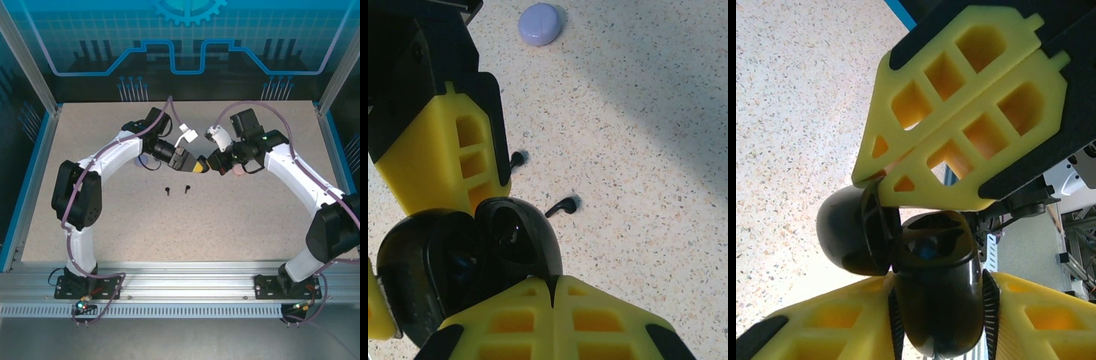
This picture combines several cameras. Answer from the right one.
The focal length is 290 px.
Give the distance from the end effector fingertips to the black charging case at <940, 308>. Give it in cm. Round it.
2 cm

